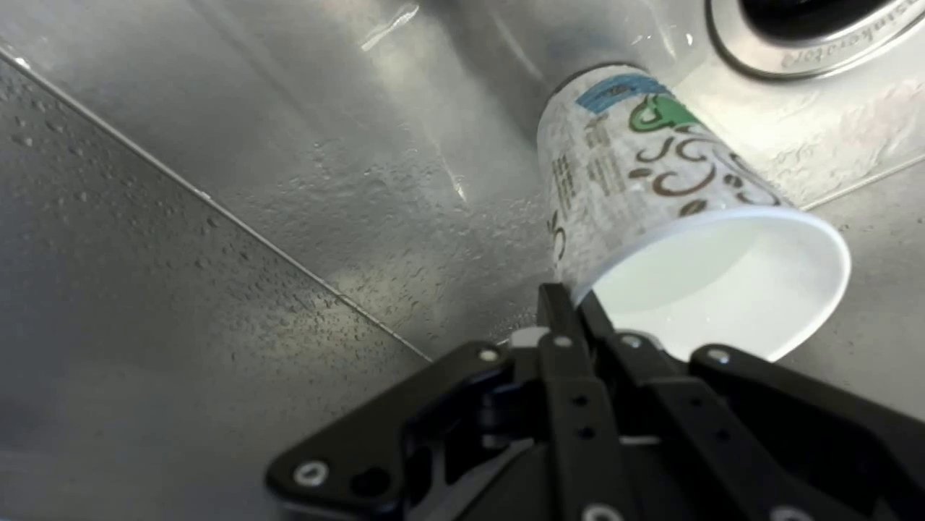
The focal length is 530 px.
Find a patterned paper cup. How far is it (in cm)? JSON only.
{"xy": [708, 265], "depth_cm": 20.1}
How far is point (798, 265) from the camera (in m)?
0.173
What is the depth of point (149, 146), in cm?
21.5
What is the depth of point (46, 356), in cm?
15.1
